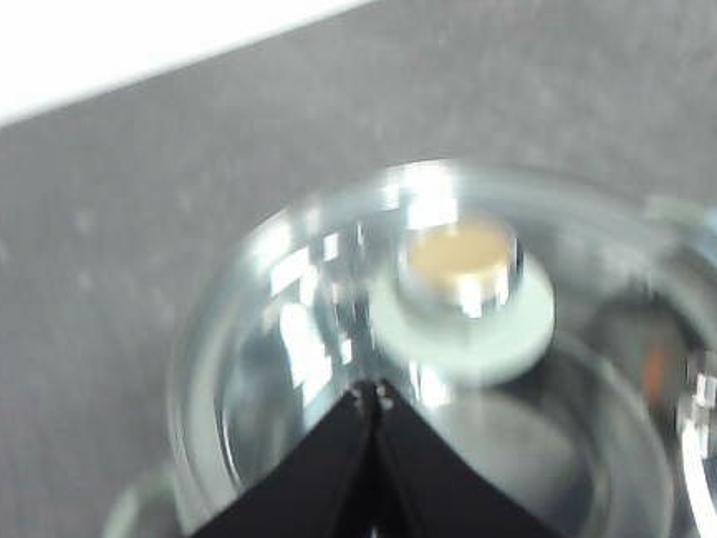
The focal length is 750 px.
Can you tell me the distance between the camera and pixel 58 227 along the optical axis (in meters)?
0.62

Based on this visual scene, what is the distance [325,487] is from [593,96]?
64.5 centimetres

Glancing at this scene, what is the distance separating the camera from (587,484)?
0.34m

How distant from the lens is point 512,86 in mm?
699

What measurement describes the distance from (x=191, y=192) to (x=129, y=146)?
0.338ft

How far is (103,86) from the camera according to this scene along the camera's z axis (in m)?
0.76

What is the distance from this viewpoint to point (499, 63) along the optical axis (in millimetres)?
731

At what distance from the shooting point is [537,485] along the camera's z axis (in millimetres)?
338

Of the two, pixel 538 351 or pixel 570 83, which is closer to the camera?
pixel 538 351

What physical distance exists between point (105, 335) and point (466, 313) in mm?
342

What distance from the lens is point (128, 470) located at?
446mm

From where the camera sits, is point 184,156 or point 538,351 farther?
point 184,156

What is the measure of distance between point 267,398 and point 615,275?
0.570 feet

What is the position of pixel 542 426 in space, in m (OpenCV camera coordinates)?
(0.087, 0.074, 0.355)

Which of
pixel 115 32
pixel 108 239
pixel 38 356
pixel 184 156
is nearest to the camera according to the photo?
pixel 38 356

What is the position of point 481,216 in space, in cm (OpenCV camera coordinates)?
(6.2, -2.7, 37.7)

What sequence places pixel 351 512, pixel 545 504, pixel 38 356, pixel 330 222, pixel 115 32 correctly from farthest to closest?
1. pixel 115 32
2. pixel 38 356
3. pixel 330 222
4. pixel 545 504
5. pixel 351 512

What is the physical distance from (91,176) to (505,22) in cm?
44.7

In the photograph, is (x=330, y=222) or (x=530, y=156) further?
(x=530, y=156)

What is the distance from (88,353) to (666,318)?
1.210 ft

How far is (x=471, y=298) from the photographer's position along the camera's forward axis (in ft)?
0.85

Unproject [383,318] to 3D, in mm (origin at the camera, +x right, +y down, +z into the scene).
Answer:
(10, 19, 289)

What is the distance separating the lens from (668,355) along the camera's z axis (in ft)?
1.10
